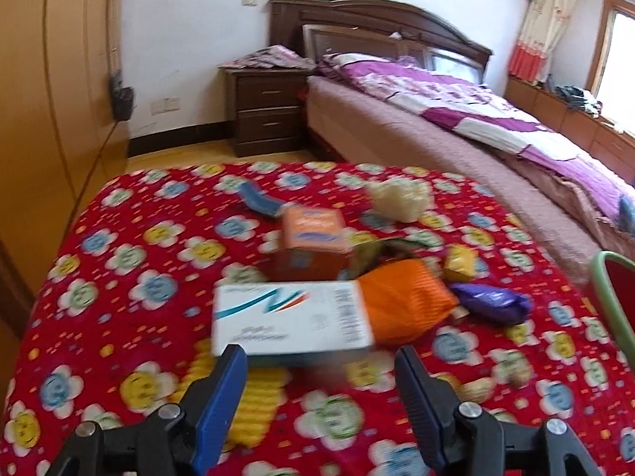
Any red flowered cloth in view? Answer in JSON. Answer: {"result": true}
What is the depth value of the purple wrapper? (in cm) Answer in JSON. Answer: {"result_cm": 22.0}
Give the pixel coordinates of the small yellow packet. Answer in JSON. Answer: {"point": [461, 261]}
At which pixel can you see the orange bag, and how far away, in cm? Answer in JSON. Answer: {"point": [401, 304], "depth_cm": 19.7}
